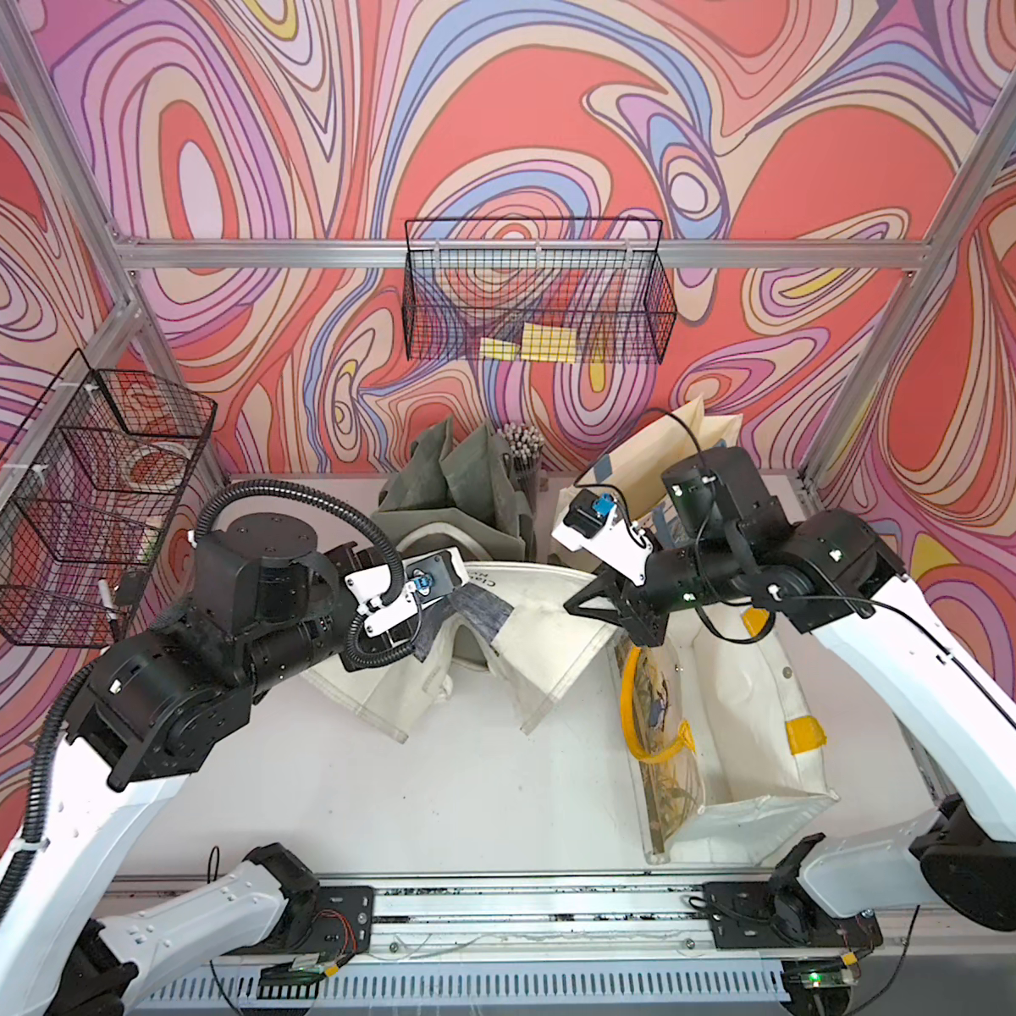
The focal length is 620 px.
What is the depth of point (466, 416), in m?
1.175
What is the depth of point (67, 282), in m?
0.831
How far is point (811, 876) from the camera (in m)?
0.630
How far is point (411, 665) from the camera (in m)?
0.779
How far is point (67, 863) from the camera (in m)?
0.356
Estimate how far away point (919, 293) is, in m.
0.944
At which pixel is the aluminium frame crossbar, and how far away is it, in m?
(415, 256), 0.896 m
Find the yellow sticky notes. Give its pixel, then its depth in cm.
(543, 342), 93.7 cm
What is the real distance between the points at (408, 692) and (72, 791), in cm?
45.5
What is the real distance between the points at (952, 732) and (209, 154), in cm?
102.5
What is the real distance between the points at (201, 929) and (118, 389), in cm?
77.0
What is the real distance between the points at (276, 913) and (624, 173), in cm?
99.9
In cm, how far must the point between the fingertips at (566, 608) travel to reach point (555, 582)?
3.4
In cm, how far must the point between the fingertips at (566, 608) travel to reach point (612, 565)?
10.6
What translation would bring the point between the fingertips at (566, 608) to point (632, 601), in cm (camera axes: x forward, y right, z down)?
-9.6, 4.6, -1.7
